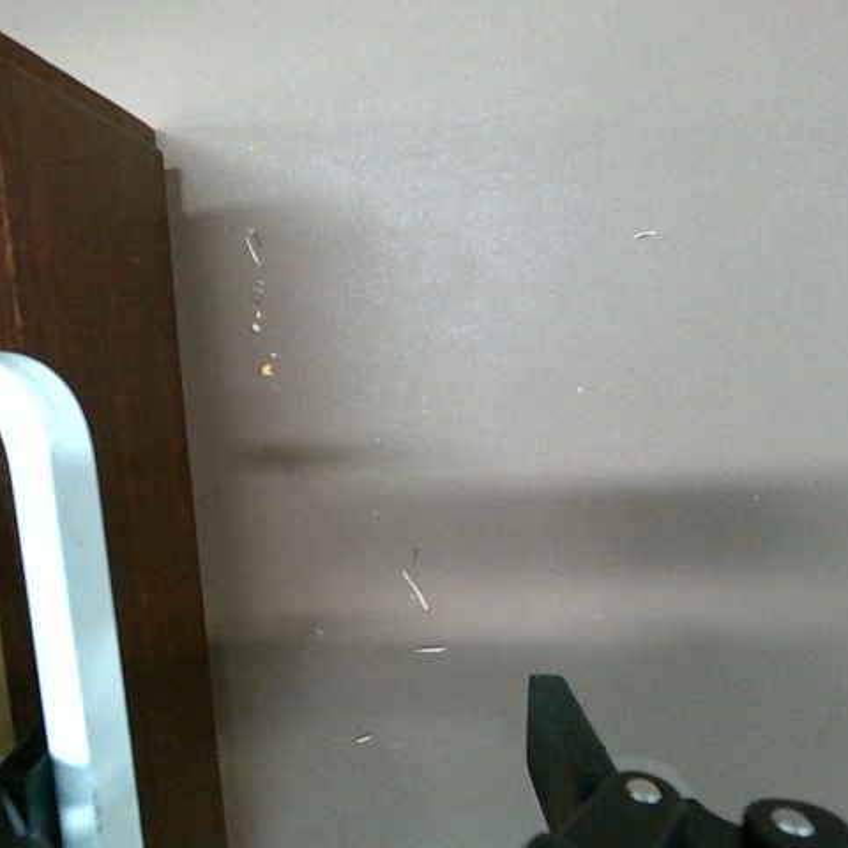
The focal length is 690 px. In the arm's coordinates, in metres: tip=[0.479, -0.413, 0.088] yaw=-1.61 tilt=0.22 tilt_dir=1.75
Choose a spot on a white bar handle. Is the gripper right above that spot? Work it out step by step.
White bar handle: pixel (25, 398)
Where the gripper would land: (399, 560)
Gap right in the picture ≈ -0.034 m
Gap up in the picture ≈ 0.076 m
Picture right, in the arm's axes = (cos(yaw), sin(yaw)) = (cos(-1.61), sin(-1.61)) = (-0.039, -0.999)
Picture up, in the arm's axes = (-sin(yaw), cos(yaw)) = (0.999, -0.039)
Move = gap right * picture right + gap up * picture up = -0.034 * (-0.039, -0.999) + 0.076 * (0.999, -0.039) = (0.077, 0.031) m
Goal = tip + move = (0.479, -0.413) + (0.077, 0.031) = (0.556, -0.382) m
Length of the move = sqrt(0.077^2 + 0.031^2) = 0.083 m
Lined up (within 0.02 m)? 0.083 >= 0.02, so no
